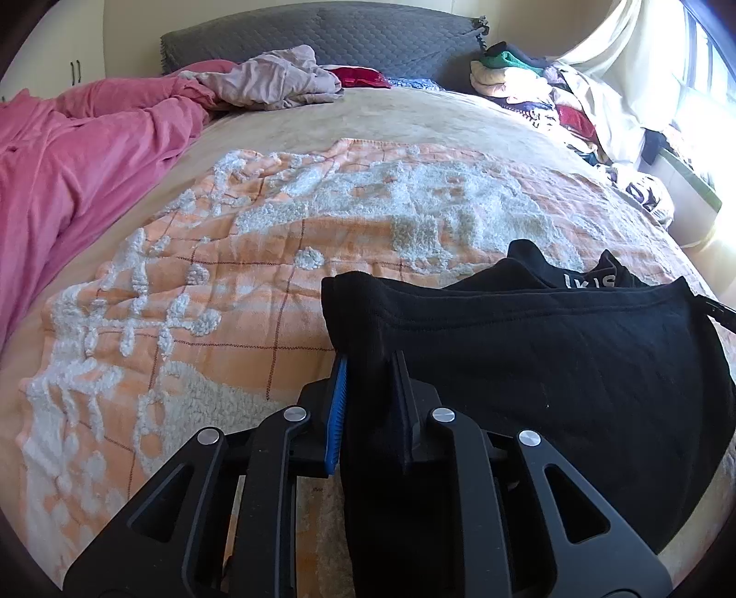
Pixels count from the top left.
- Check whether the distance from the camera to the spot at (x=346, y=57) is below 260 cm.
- Yes.
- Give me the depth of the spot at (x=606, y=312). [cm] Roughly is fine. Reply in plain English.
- In this image, the depth of the spot at (x=606, y=312) is roughly 16 cm.
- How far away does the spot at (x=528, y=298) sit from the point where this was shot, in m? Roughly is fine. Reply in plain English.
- From where the picture was taken, the spot at (x=528, y=298) is about 0.16 m away.
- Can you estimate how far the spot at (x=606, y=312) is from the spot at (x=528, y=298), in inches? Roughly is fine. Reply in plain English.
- The straight-line distance between the spot at (x=528, y=298) and the spot at (x=606, y=312) is 3 in.
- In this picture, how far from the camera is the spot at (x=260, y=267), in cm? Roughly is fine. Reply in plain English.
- Along the camera's viewing axis, the spot at (x=260, y=267) is 19 cm out.
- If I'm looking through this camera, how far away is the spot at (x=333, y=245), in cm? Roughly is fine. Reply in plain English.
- Looking through the camera, the spot at (x=333, y=245) is about 21 cm away.
